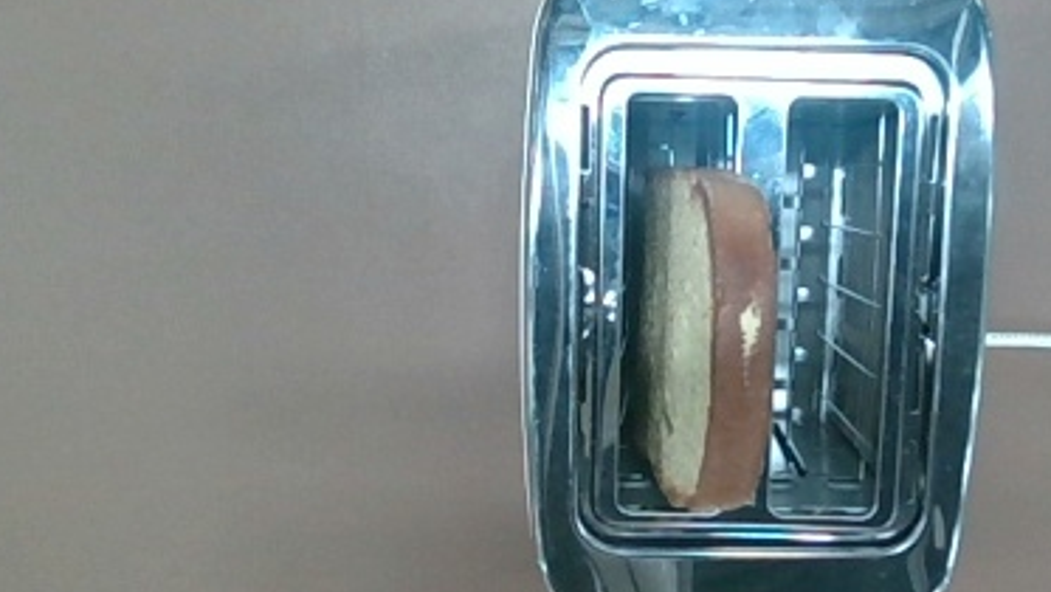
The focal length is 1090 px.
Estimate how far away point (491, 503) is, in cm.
55.8
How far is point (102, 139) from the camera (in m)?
0.526
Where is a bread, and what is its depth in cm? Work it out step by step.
Location: (708, 232)
Edges: (707, 170), (707, 511)
Span in the image = 511 − 170 = 341 px
Actual span ≈ 10.1 cm
Distance = focal length × actual span ÷ span in the image = 1090 × 10.1 ÷ 341 = 32.3 cm
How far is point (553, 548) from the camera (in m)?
0.373
